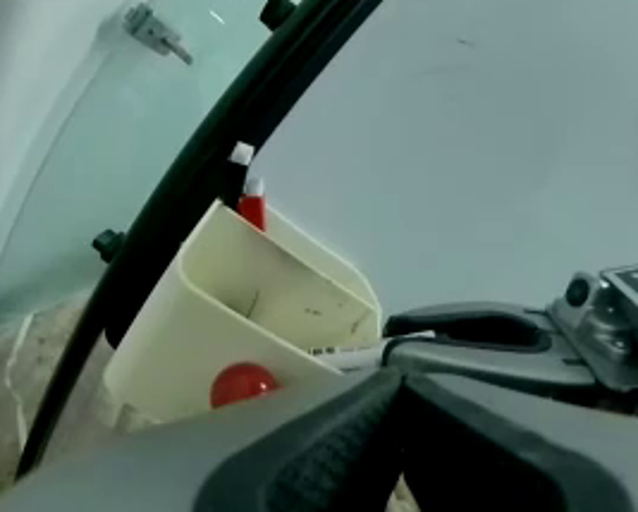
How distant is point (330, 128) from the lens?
0.24 meters

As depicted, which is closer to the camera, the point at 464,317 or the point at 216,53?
the point at 464,317

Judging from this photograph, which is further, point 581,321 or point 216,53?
point 216,53

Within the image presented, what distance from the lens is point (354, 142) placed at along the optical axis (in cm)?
24.5

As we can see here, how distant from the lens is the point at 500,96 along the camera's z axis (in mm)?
240

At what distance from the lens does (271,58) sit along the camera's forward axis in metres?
0.21

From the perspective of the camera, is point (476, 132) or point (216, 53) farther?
point (216, 53)

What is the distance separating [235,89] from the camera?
0.703ft

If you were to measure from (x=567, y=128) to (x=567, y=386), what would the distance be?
9.15 inches

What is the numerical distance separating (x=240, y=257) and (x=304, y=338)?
0.07 m

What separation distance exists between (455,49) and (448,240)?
15.2 centimetres

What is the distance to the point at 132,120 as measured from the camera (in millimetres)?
887

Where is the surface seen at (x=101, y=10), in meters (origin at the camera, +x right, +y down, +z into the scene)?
(-0.491, -0.490, 0.631)

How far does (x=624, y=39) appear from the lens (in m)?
0.23

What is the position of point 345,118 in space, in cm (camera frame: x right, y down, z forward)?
(1.6, -9.5, 23.8)

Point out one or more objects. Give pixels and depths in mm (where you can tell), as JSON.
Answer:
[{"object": "whiteboard", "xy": [543, 58], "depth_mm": 230}, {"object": "holder", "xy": [228, 307]}]

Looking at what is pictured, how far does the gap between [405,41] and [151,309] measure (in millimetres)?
229

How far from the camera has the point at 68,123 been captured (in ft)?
2.57
